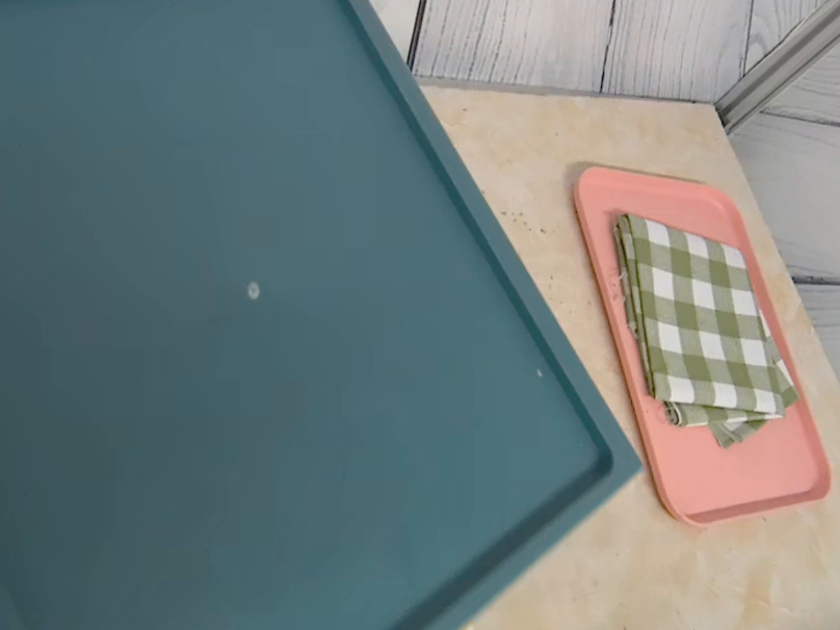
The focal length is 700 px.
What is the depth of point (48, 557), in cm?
14.6
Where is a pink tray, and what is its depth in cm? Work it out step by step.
Location: (715, 483)
Edge pixels: (657, 177), (751, 513)
Size in the image = √((751 - 657)² + (513 - 177)²) = 349 px
True size ≈ 29.9 cm
Distance = focal length · true size / size in the image = 700 · 29.9 / 349 = 60.0 cm
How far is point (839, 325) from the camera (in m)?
0.763
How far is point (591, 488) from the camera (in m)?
0.220
